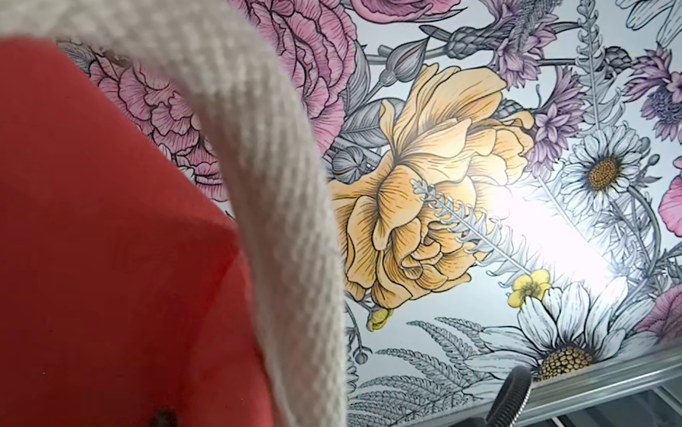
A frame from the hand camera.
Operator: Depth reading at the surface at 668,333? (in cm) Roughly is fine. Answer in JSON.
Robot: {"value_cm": 105}
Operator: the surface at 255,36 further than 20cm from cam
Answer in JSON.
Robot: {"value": false}
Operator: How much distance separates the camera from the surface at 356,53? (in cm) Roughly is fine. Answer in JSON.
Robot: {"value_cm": 70}
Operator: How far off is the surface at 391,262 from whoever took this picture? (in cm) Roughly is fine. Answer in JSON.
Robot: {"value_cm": 86}
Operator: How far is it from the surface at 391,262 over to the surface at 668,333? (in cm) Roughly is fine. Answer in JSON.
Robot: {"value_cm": 49}
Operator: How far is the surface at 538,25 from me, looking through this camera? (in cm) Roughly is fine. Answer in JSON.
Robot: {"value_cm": 76}
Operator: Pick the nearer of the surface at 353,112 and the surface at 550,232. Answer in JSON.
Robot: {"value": "surface at 353,112"}
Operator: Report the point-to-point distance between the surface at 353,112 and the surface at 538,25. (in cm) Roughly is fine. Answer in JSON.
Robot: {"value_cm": 26}
